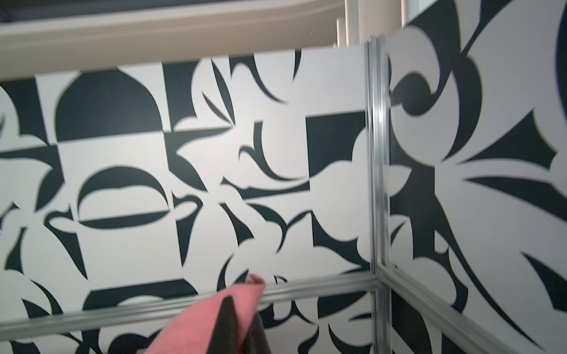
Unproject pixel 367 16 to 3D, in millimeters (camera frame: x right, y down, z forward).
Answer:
(261, -481, 823)

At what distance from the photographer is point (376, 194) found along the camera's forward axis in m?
0.569

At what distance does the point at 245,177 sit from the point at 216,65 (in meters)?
0.235

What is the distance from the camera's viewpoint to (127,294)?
1.692ft

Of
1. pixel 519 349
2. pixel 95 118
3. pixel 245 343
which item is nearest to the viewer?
pixel 245 343

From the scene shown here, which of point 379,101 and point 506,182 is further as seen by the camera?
point 379,101

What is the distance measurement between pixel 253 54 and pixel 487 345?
599 millimetres

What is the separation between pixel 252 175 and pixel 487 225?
39.9cm

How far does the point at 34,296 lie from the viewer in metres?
0.478

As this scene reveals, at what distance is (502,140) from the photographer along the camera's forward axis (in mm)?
333

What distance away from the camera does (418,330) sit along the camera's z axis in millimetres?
509

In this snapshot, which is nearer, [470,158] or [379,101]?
[470,158]

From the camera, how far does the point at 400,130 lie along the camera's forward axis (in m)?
0.511

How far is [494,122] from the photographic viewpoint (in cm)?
33.9

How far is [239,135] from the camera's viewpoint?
524 mm

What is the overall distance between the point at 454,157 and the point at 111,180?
651 millimetres

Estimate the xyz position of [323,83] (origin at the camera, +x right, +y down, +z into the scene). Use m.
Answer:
(0.083, -0.191, 0.547)

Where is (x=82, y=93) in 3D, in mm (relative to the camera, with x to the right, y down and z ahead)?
(-430, -169, 457)

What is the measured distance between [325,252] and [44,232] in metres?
0.662

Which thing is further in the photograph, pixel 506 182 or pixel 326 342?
pixel 326 342

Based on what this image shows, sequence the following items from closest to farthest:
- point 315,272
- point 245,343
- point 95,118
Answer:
point 245,343
point 95,118
point 315,272

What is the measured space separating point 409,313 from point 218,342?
58.9cm

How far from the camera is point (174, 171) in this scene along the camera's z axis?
0.506 metres
